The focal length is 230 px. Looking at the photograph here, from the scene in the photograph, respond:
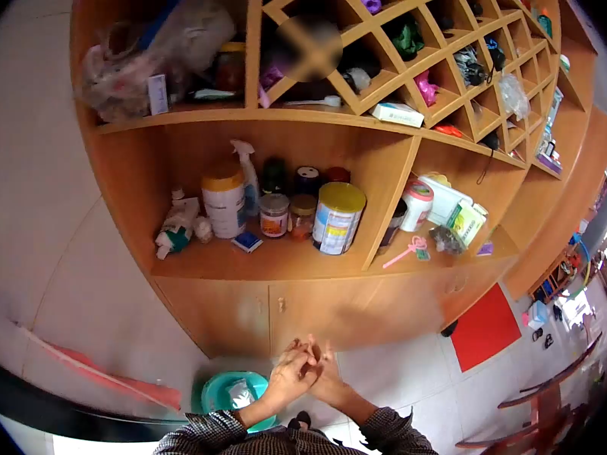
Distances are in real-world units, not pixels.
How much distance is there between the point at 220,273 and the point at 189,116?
535mm

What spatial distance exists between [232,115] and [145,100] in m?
0.159

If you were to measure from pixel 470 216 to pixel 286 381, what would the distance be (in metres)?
0.807

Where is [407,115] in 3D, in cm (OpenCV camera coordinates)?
(18.7, -19.7, 35.1)

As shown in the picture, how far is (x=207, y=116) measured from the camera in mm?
323

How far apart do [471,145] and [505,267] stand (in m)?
1.109

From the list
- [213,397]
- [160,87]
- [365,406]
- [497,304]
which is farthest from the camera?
[497,304]

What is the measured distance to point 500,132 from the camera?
0.395 meters

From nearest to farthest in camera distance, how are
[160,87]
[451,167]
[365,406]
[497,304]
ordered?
[160,87] < [365,406] < [451,167] < [497,304]

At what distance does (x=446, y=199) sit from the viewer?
802mm

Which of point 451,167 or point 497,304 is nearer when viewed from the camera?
point 451,167

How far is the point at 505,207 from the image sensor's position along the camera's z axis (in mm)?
622

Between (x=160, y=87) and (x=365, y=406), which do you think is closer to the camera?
(x=160, y=87)

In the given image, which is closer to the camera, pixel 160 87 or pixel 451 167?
pixel 160 87

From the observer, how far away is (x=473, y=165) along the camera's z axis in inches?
27.01

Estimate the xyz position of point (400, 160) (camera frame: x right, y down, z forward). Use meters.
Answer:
(0.211, -0.141, 0.458)

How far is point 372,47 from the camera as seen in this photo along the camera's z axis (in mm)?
330

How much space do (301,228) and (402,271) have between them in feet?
1.260

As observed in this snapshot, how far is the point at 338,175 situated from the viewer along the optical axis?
758mm

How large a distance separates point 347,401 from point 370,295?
0.468m

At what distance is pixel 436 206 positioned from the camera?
2.728 feet

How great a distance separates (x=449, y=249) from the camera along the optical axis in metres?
0.748

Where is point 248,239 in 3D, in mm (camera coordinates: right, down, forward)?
(-173, 38, 726)
